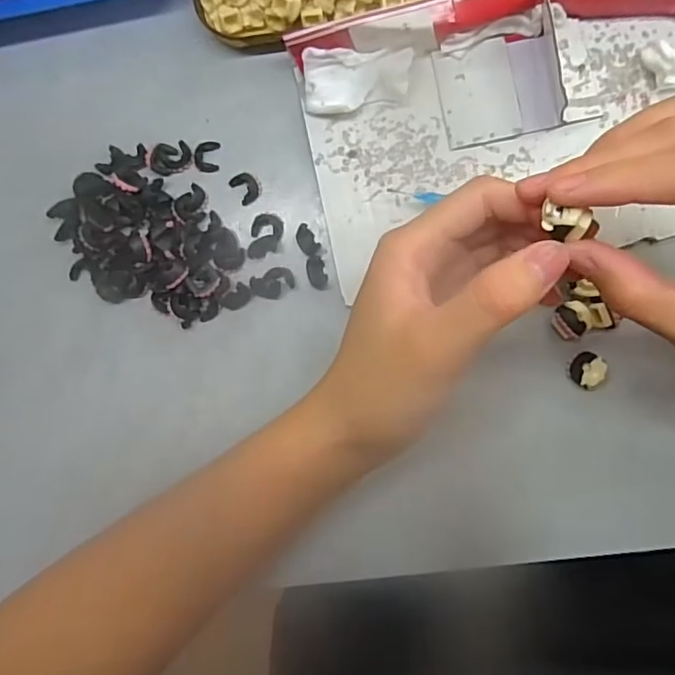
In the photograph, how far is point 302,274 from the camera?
0.280 metres

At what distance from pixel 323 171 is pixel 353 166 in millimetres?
15

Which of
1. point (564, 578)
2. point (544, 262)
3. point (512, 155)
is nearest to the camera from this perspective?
point (544, 262)

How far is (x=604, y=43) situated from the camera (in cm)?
25.3

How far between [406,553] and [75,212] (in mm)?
234

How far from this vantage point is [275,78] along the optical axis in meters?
0.274

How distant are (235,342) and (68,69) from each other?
0.175 m

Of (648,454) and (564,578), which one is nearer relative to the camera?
(648,454)

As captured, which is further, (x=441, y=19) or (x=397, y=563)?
(x=397, y=563)

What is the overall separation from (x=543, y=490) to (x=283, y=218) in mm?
183

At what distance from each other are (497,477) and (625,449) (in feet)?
0.204

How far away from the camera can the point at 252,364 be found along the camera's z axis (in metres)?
0.285

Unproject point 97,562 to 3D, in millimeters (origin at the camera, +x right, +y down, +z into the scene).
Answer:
(-94, 85, 243)

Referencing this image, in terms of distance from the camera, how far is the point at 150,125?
28.5 cm

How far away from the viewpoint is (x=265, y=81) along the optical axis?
0.904 feet

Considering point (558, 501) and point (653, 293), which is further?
point (558, 501)

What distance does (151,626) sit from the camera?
9.72 inches

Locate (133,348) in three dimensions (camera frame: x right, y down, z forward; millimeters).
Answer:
(-104, 2, 295)

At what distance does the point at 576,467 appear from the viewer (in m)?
0.276

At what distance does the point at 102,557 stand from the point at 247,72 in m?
0.232

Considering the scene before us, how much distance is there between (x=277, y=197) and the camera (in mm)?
280

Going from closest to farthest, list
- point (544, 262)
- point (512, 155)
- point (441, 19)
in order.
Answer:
point (544, 262) → point (441, 19) → point (512, 155)

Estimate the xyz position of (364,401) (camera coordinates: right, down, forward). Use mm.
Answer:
(10, 20, 203)
